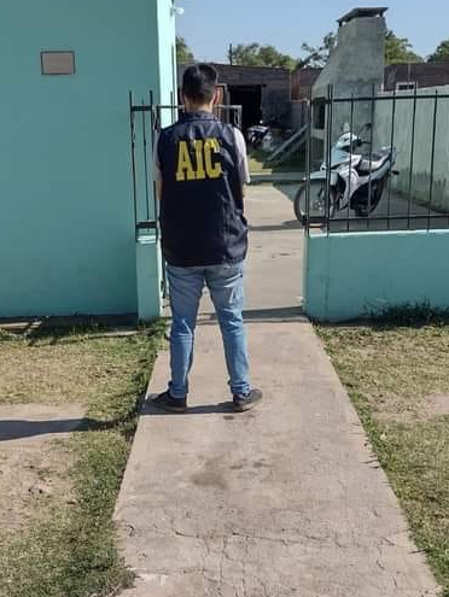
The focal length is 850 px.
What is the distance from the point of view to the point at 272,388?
506 cm

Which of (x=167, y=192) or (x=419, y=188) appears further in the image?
(x=419, y=188)

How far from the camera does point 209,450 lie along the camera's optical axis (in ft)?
13.8

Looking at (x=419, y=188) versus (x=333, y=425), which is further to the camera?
(x=419, y=188)

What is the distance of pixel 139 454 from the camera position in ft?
13.7

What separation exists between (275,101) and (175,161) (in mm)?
32565

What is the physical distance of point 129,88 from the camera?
22.0 ft

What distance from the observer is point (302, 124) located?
1173 inches

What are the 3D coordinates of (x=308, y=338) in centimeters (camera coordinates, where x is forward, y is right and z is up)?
(616, 60, -29)

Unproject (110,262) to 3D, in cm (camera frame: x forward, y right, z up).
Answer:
(704, -94, 29)

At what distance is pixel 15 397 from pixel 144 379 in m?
0.82

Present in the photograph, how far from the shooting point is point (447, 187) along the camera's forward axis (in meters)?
13.5

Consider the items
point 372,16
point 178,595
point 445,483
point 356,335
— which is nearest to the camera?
point 178,595

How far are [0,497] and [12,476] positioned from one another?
0.23 m

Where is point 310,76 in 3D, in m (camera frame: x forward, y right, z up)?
(34.55, 3.39, 8.73)

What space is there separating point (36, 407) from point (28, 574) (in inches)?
77.5

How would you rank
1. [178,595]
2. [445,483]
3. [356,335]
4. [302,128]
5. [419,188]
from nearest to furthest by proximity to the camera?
[178,595] → [445,483] → [356,335] → [419,188] → [302,128]

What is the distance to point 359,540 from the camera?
3340mm

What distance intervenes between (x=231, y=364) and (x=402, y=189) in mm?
12015

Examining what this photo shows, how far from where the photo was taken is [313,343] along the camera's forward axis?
6.03 meters

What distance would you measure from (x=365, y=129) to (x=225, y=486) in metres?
14.4

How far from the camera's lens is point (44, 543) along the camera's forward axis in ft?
11.1

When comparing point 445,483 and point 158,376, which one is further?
point 158,376
